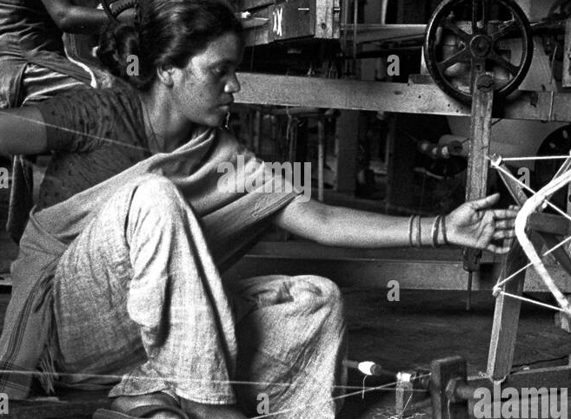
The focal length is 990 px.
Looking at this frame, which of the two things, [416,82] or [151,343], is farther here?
[416,82]

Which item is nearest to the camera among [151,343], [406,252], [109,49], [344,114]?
[151,343]

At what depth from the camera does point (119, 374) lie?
239 cm

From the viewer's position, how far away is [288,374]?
2.44 meters

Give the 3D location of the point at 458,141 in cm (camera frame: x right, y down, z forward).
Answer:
(95, -37, 547)

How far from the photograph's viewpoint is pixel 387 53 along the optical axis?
6.47 m

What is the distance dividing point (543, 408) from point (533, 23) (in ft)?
9.58

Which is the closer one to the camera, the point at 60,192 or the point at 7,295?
the point at 60,192

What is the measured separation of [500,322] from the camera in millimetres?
2563

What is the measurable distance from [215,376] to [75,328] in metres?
0.38

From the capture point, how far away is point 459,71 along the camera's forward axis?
3.55m

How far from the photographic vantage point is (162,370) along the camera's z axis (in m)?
2.21

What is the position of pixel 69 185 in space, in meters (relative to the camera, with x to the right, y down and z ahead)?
(-0.53, -0.06, 2.42)

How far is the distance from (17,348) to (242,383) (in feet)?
1.80

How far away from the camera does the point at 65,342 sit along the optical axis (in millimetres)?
2355

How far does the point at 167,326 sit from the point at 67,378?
0.43 m

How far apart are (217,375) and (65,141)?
2.24 feet

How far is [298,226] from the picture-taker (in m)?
2.48

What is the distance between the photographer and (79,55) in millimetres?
4243

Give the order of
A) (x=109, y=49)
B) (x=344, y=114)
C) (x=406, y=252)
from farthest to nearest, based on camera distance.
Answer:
(x=344, y=114) > (x=406, y=252) > (x=109, y=49)

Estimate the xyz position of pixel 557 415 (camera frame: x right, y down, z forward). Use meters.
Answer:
(0.74, 0.56, 2.72)

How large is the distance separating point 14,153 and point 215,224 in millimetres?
527

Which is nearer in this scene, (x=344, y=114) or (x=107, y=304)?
(x=107, y=304)
